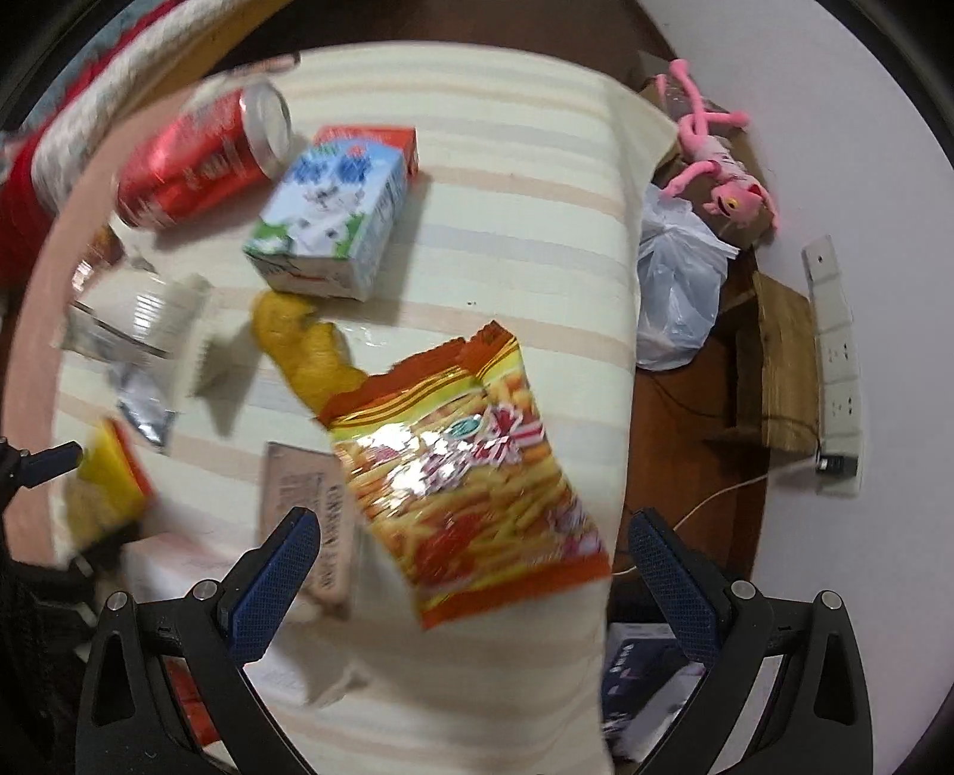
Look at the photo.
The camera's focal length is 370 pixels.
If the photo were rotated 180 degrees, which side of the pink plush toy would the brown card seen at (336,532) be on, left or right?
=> Right
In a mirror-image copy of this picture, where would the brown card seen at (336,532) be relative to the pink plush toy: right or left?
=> Right
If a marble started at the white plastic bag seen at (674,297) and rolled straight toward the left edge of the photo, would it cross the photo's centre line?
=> Yes
